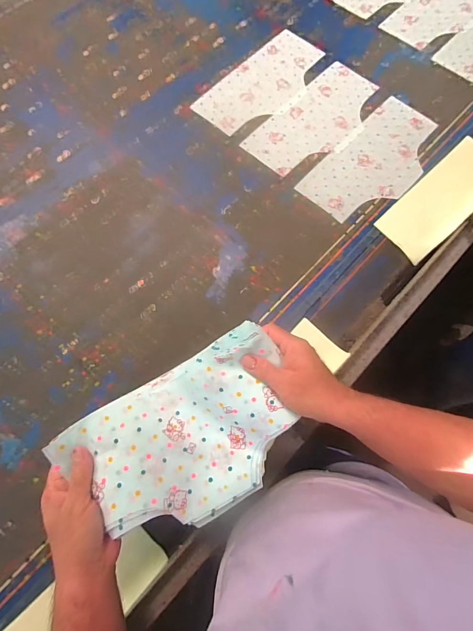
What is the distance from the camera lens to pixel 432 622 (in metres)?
0.215

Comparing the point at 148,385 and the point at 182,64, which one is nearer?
the point at 148,385

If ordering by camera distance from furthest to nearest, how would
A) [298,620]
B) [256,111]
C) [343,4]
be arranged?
[343,4], [256,111], [298,620]

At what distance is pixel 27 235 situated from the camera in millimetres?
676

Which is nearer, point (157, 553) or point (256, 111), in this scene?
point (157, 553)

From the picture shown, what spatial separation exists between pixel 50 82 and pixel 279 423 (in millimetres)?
913

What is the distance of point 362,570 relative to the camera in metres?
0.282

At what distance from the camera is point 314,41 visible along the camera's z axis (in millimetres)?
831

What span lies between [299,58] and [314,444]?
885 millimetres

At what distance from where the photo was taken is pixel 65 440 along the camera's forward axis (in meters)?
0.414

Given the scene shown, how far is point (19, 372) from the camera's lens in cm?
59.8

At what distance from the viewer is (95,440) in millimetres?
421

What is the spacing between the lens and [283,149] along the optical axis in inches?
28.77

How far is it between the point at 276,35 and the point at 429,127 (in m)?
0.434

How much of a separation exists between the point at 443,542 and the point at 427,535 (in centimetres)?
1.7

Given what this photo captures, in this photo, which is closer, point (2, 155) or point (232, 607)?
point (232, 607)

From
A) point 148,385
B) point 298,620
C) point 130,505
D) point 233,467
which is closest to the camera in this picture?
point 298,620

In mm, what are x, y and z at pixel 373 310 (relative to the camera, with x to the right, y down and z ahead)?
(249, -8, 627)

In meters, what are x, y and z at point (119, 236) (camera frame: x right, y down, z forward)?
(-0.227, -0.154, 0.674)

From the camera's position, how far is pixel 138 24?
861mm

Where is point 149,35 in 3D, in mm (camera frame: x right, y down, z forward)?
(-214, -686, 849)

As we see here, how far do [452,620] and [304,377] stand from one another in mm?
235

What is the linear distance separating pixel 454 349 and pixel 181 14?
4.510 ft
